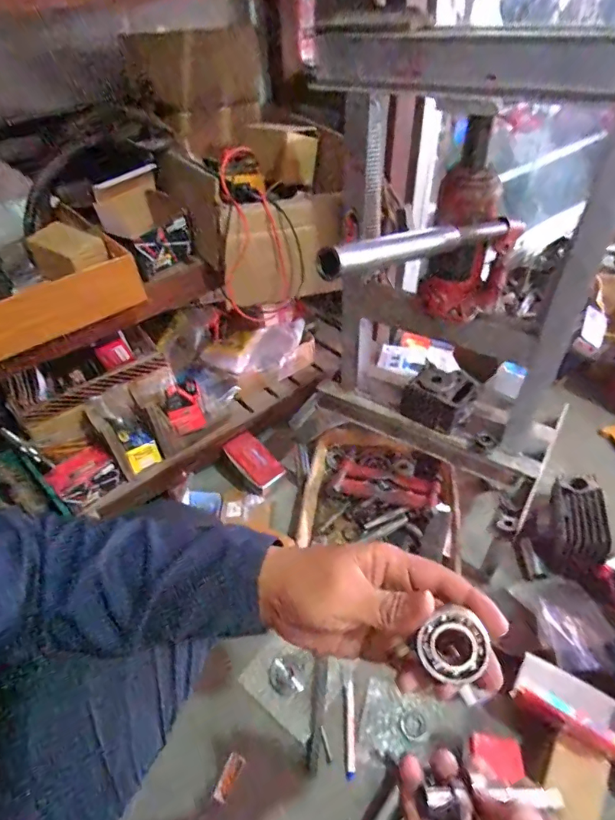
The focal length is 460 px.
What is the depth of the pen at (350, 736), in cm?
64.4
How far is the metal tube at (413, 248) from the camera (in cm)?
44.1
